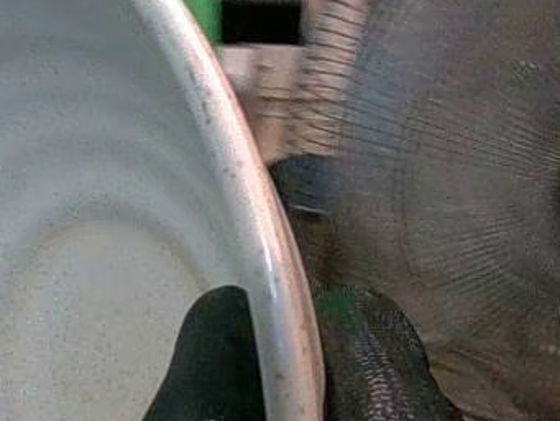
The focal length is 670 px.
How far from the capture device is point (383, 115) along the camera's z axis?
45.5cm

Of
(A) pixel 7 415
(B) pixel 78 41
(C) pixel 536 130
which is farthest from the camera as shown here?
(C) pixel 536 130

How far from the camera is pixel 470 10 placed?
0.421 metres

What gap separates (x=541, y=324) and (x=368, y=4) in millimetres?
257

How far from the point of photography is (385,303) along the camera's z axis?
0.082 meters

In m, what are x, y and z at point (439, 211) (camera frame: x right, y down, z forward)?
(0.107, 0.001, 0.460)

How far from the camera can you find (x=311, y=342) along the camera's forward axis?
0.212 feet

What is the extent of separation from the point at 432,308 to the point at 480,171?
11.7cm

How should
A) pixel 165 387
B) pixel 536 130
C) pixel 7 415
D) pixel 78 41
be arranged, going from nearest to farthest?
1. pixel 165 387
2. pixel 78 41
3. pixel 7 415
4. pixel 536 130

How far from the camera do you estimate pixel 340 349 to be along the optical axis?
0.234 feet

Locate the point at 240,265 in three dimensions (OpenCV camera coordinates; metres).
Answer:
(-0.004, 0.005, 0.064)

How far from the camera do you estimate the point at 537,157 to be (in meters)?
0.427

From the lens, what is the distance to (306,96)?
477mm

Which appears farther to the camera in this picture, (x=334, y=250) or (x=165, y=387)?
(x=334, y=250)

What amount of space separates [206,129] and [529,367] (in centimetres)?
54.2

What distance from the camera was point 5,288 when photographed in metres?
0.138

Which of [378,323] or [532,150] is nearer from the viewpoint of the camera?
[378,323]

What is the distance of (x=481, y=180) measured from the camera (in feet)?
1.453

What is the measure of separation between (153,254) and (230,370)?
5.6 centimetres

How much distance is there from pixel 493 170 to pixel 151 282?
1.176ft

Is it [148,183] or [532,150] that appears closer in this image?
[148,183]

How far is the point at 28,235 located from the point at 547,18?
1.188 ft

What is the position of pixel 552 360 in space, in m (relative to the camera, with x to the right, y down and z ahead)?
(0.214, 0.119, 0.529)
